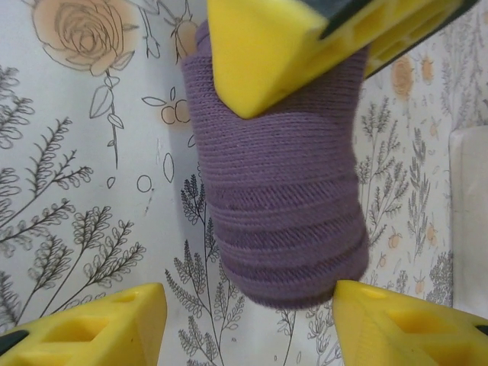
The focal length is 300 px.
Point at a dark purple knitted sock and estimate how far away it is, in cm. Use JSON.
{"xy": [278, 174], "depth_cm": 8.1}
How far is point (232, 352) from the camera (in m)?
0.143
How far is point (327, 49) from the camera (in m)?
0.068
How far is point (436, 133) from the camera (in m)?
0.248
